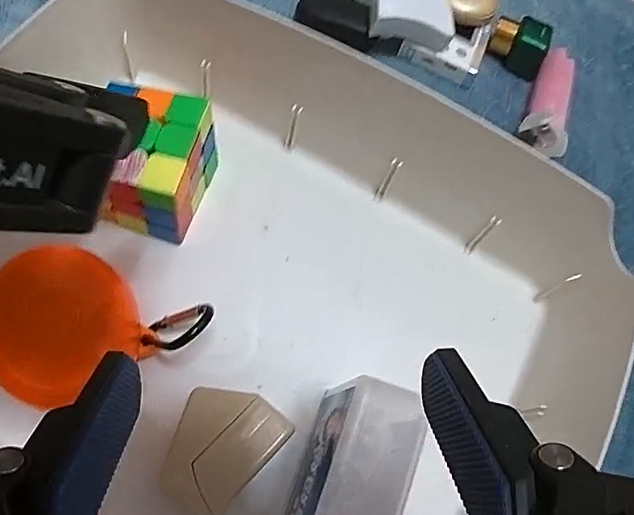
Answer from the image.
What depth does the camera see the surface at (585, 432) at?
About 17.0 centimetres from the camera.
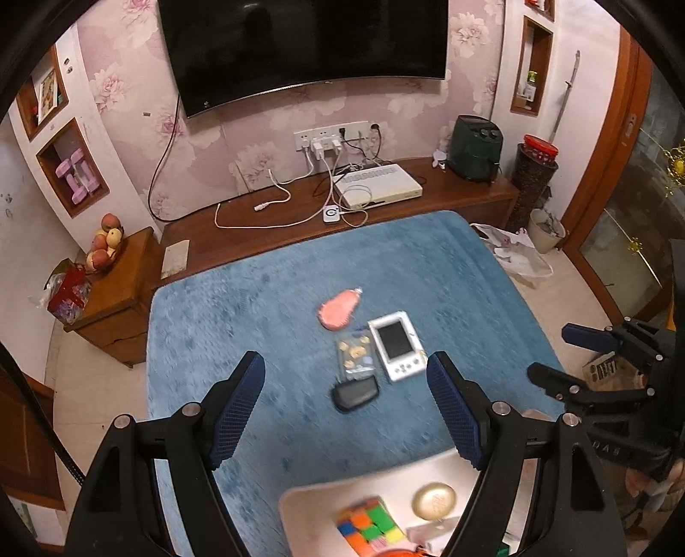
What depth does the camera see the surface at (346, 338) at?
About 34.1 centimetres from the camera.
